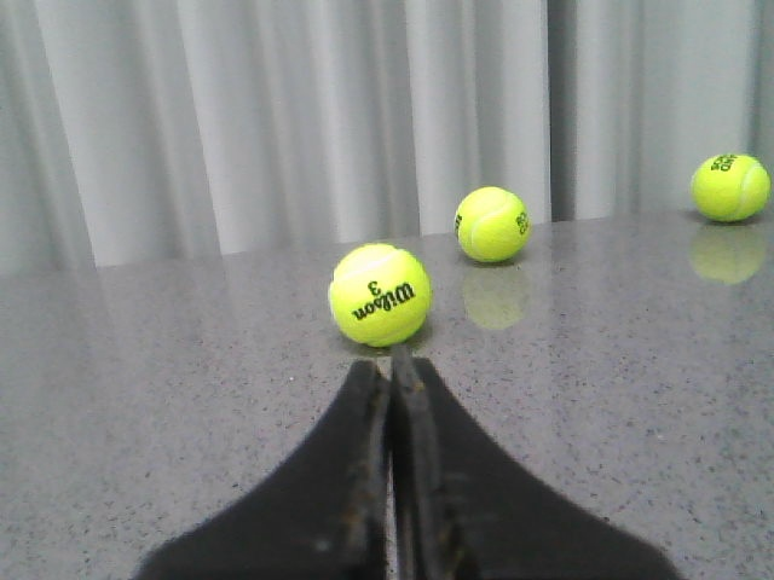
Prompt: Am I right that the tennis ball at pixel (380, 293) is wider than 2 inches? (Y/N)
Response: Y

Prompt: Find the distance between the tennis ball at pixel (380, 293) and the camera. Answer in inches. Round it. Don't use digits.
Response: fifteen inches

